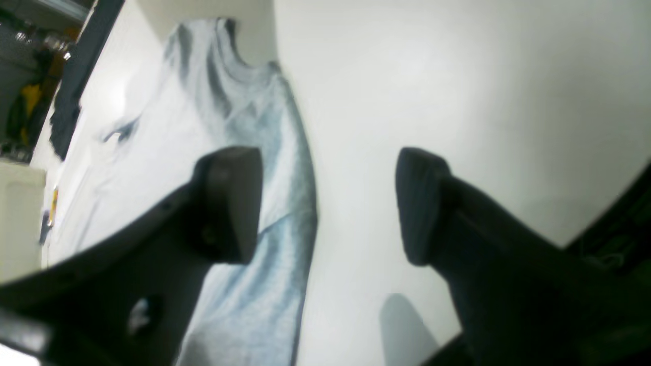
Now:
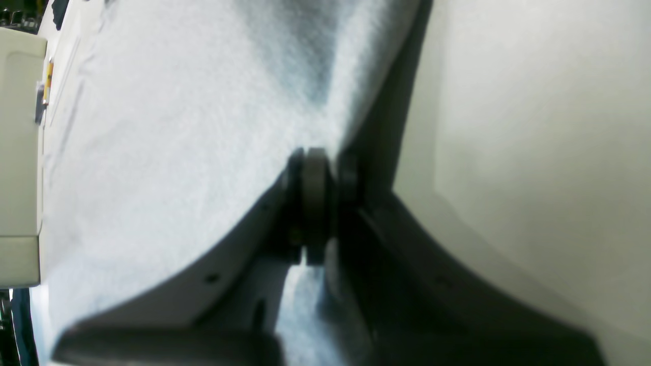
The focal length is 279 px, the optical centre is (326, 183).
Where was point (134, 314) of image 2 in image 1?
on the gripper
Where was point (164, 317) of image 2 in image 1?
on the gripper
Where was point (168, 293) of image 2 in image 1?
on the gripper
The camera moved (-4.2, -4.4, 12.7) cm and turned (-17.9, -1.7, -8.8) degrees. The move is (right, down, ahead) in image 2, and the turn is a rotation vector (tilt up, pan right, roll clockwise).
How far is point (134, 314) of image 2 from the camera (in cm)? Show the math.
Match in image 1: it moves with the camera, so can't triangulate
Estimated depth ≈ 5.0 cm
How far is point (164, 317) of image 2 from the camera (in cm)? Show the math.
Match in image 1: it moves with the camera, so can't triangulate
Estimated depth ≈ 4.9 cm
